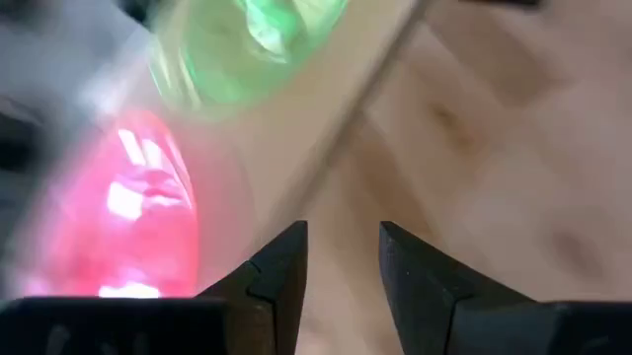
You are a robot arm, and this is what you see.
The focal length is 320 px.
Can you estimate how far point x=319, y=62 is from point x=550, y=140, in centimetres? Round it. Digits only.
22

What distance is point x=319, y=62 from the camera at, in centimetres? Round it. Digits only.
34

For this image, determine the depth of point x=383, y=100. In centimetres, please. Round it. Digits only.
29

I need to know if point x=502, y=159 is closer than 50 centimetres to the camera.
Yes

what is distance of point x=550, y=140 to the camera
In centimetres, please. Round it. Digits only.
22

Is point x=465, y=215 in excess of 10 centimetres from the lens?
Yes

